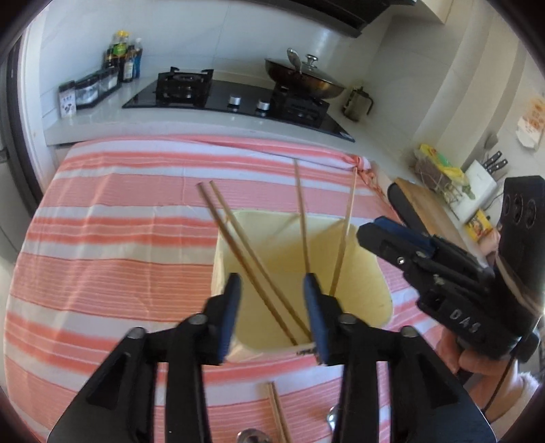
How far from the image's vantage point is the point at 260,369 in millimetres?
205

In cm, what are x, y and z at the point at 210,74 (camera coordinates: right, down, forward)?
(-22.3, -55.9, 61.0)

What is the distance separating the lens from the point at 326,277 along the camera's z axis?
0.795 ft

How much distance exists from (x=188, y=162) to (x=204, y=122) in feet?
0.38

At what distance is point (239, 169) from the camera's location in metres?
0.43

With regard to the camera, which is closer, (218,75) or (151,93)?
(151,93)

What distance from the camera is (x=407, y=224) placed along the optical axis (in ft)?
1.54

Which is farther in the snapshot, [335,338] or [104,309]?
[104,309]

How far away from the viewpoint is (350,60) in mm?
773

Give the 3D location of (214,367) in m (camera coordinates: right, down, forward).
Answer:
(-0.063, 0.160, 0.191)

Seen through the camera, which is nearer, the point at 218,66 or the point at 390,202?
the point at 390,202

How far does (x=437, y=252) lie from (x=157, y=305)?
0.977ft

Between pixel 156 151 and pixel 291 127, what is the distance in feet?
1.21

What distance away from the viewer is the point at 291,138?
504 millimetres

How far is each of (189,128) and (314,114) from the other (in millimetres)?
474

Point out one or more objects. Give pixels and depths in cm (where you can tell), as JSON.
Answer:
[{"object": "pink striped tablecloth", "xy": [119, 256], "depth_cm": 23.3}, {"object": "cutting board", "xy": [429, 208], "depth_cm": 47.6}, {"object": "cream utensil holder", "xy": [361, 273], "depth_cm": 20.9}, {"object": "metal spoon", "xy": [252, 436]}]

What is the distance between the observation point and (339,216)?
427 mm

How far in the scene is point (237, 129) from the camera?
0.45 metres
